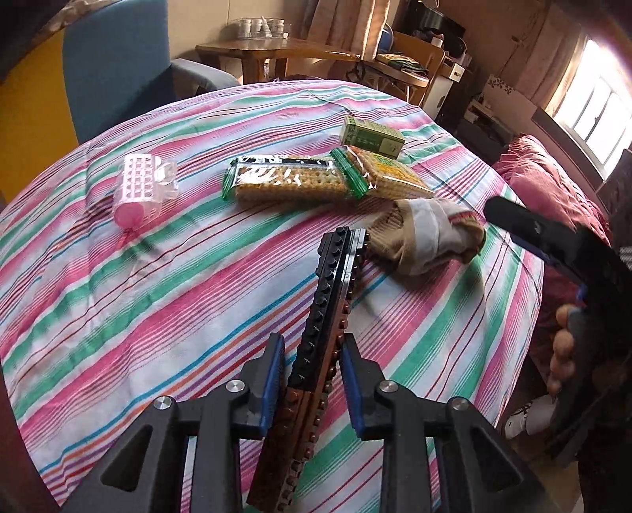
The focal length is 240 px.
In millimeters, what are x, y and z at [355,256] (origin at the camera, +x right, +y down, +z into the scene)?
(25, -11, 134)

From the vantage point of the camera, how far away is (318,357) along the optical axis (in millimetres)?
104

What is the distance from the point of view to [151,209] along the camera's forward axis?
144 mm

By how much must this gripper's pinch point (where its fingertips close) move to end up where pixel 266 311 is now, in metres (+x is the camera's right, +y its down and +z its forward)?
(-0.025, -0.015, 0.004)

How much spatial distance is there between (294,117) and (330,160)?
129mm

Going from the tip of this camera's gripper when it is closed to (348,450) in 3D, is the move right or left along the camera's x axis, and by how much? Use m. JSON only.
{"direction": "right", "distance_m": 0.020}

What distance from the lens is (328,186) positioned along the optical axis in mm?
175

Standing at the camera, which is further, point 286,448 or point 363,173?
point 363,173

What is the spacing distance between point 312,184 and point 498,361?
0.202 m

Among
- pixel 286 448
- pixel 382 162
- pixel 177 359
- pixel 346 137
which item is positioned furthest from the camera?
pixel 346 137

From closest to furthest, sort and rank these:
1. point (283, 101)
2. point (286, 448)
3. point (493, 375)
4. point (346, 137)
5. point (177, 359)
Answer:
point (286, 448) < point (177, 359) < point (493, 375) < point (346, 137) < point (283, 101)

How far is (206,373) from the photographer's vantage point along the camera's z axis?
11.1 centimetres

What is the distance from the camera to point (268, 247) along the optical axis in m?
0.157

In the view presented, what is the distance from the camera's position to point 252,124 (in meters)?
0.239

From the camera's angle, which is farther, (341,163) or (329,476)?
(341,163)

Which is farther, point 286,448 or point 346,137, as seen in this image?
point 346,137

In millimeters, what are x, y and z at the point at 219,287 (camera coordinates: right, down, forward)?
(-54, 7, 138)

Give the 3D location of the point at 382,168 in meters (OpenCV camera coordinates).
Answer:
(0.058, -0.087, 0.177)

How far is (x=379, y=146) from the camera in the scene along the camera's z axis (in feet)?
0.783

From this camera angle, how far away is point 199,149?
0.671ft

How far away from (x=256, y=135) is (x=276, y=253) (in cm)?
16.0

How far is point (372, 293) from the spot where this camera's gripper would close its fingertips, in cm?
5.1

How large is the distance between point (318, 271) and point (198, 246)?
0.273 feet

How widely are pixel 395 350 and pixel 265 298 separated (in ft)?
0.271

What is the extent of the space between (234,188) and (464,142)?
236.1cm

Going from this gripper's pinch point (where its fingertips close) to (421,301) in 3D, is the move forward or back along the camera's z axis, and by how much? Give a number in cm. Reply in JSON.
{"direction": "forward", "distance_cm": 2.4}

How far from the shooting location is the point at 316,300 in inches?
4.62
